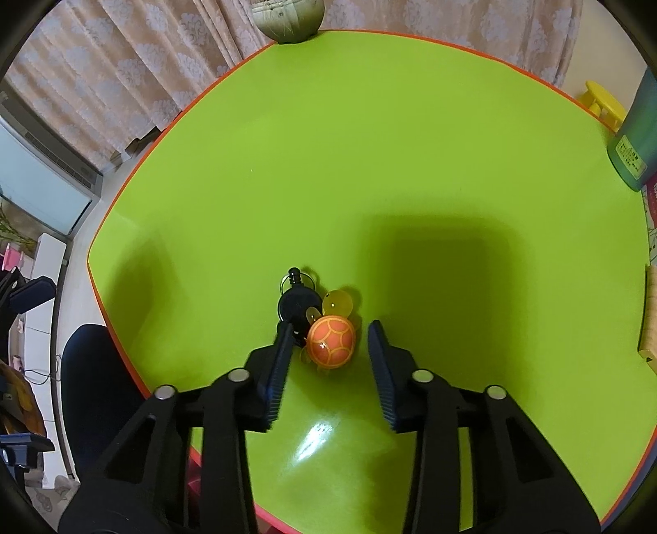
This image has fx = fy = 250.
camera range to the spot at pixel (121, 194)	24.1cm.
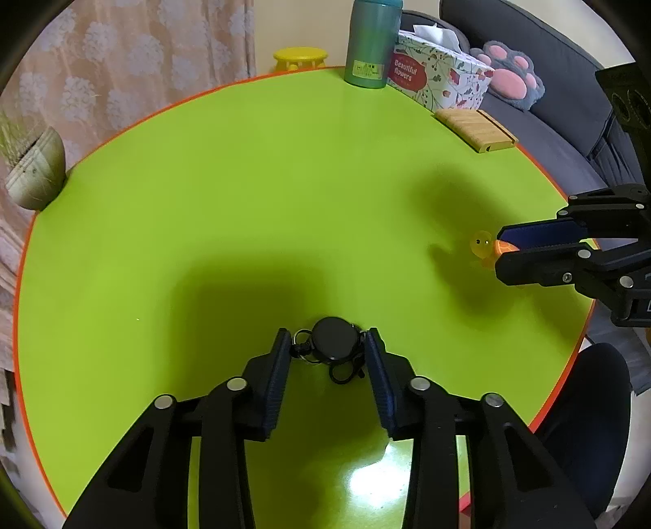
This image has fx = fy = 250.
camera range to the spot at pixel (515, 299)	15.0cm.
